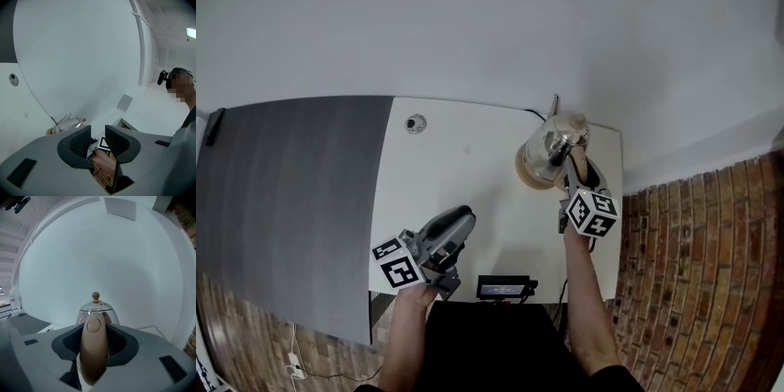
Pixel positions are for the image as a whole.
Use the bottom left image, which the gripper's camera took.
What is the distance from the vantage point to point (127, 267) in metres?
0.242

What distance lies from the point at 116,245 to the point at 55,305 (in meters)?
0.542

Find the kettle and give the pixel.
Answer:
[95,309]

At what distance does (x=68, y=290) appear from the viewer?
1.056ft

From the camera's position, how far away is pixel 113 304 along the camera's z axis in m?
0.275

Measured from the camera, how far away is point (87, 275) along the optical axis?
287 millimetres

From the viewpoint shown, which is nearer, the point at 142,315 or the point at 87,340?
the point at 87,340

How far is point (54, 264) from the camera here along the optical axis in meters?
0.330

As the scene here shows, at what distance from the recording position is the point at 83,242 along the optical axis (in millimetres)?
272

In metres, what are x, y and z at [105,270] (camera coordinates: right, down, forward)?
(0.039, -0.112, 0.266)

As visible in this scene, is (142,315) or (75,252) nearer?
(142,315)

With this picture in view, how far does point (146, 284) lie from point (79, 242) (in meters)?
0.443

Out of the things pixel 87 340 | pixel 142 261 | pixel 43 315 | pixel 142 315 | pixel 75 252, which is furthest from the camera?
pixel 43 315

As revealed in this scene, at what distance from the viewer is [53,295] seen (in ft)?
1.165

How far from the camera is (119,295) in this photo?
26.5cm

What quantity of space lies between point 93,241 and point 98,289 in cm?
28.7

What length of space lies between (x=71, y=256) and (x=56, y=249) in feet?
0.654

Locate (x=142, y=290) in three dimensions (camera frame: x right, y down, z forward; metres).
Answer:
(0.211, -0.017, 0.238)
